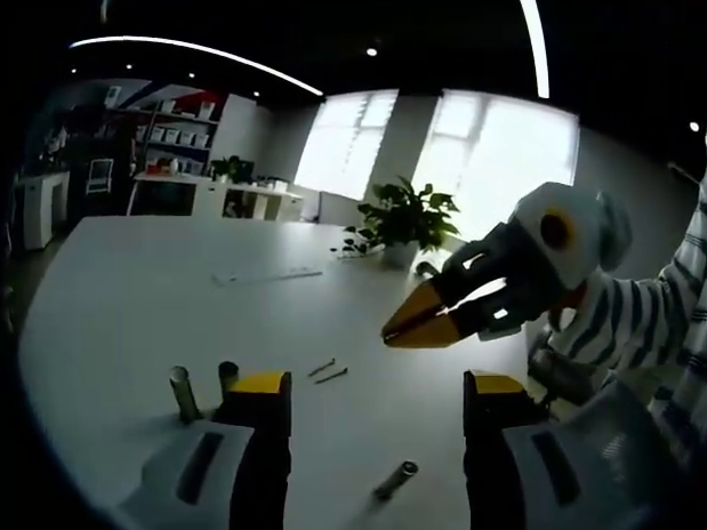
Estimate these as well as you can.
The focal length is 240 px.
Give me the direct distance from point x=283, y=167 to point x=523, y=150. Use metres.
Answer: 4.19 m
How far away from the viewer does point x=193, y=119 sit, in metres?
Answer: 3.38 m
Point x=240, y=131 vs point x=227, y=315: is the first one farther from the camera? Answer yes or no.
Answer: yes
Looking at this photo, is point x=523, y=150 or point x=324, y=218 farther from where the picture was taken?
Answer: point x=324, y=218
